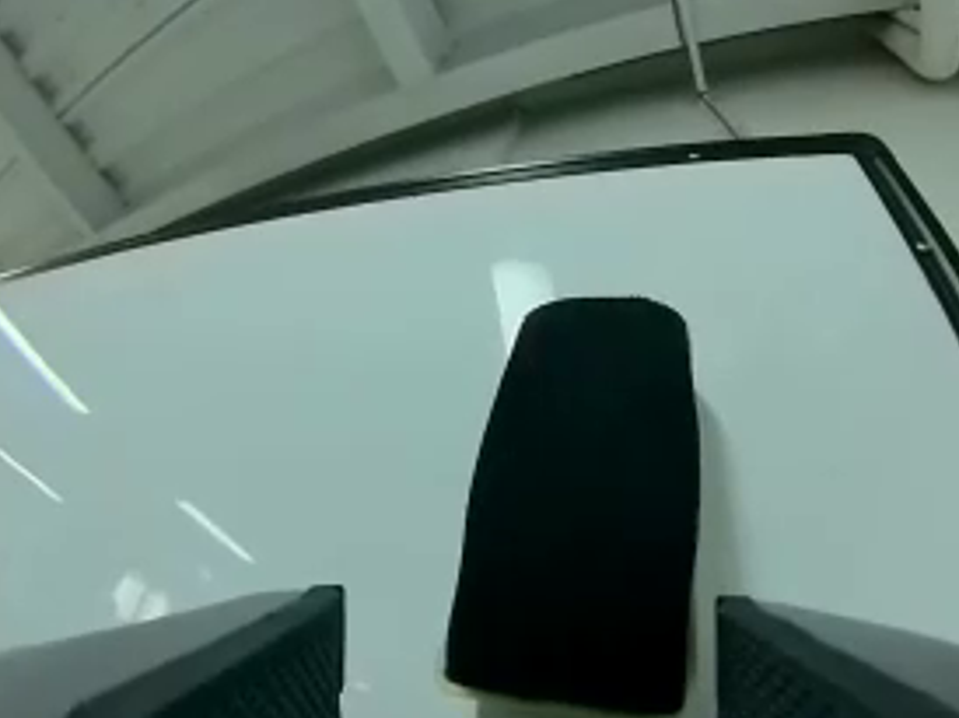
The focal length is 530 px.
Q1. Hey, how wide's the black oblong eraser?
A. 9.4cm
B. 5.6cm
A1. B. 5.6cm

